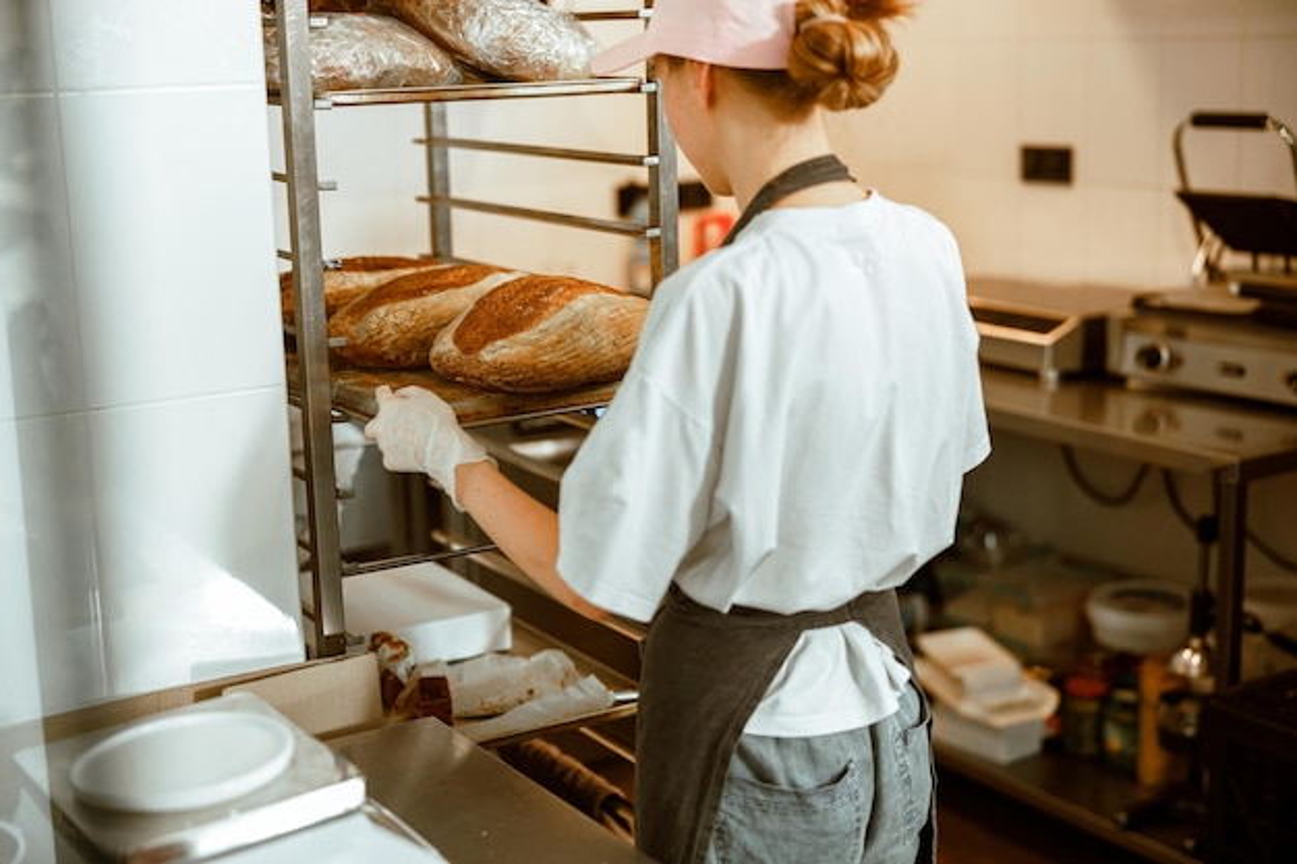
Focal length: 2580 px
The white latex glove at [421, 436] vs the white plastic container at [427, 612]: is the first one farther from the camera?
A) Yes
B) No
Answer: B
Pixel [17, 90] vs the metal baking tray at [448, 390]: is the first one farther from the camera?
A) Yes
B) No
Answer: B
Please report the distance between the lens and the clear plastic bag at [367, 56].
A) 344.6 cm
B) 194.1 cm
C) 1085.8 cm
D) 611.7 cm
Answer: A
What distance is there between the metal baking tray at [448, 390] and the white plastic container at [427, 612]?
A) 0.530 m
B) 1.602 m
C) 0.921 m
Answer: A
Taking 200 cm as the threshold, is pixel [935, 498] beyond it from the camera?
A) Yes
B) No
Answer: A
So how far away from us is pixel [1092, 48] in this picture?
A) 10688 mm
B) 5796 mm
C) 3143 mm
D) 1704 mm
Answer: B
